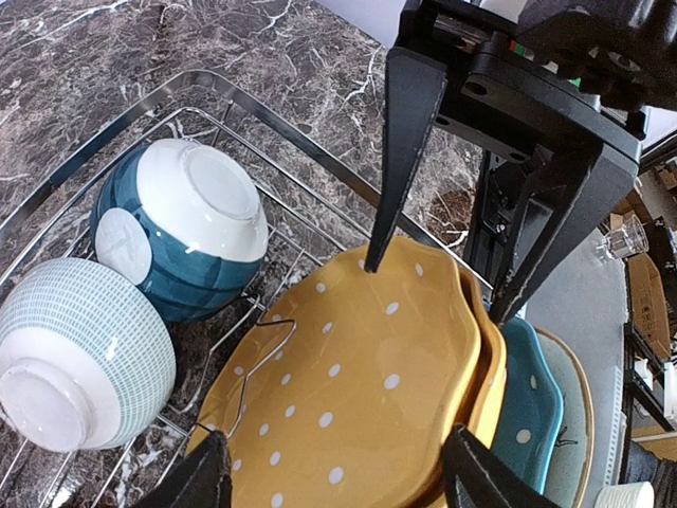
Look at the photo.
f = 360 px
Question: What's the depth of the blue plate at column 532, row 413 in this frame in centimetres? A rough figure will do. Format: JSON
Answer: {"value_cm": 14}

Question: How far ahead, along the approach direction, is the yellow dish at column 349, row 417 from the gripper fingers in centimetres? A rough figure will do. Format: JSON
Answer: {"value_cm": 4}

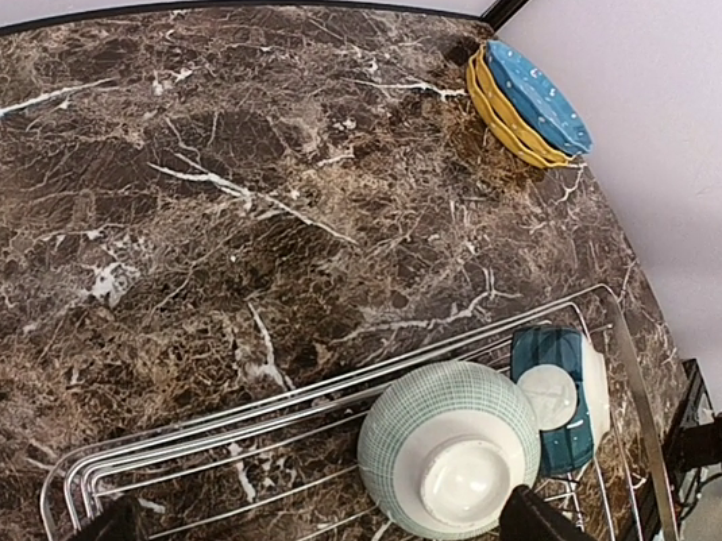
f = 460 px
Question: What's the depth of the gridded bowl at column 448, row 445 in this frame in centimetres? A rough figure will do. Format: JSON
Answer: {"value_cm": 21}

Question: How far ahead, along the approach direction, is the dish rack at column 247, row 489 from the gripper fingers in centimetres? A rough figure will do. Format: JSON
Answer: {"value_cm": 12}

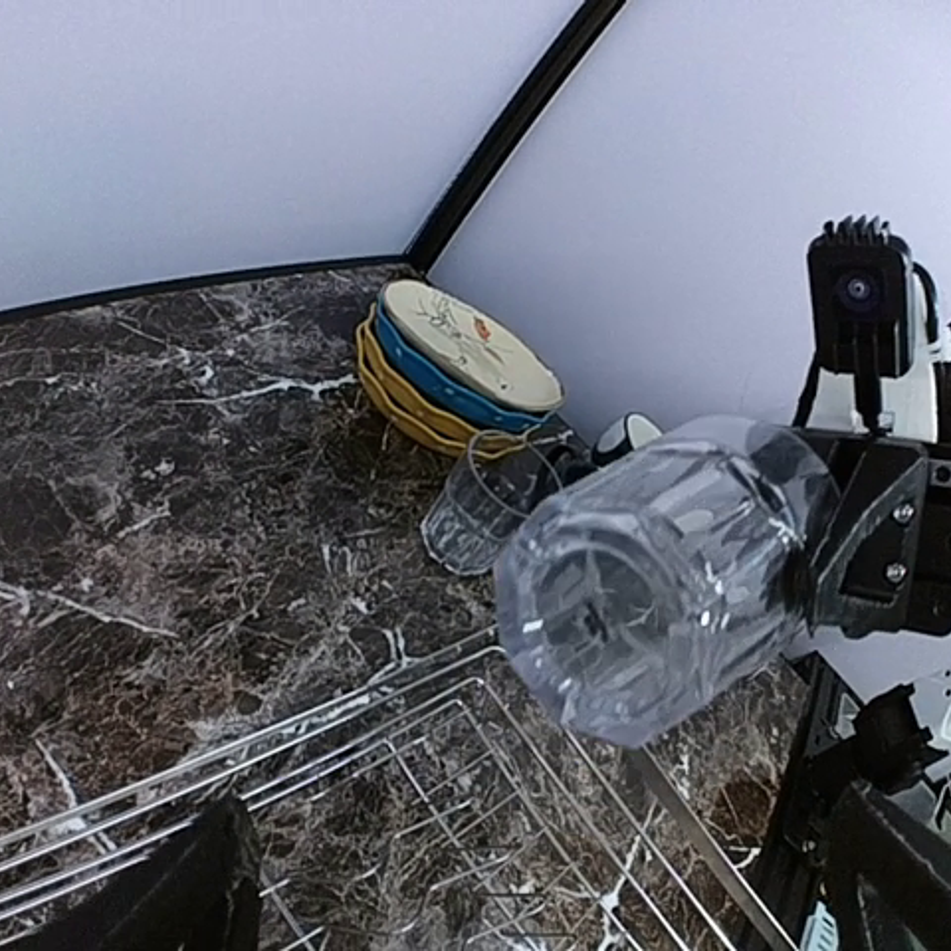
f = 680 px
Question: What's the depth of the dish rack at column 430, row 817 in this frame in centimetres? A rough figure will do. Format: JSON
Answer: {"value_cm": 37}

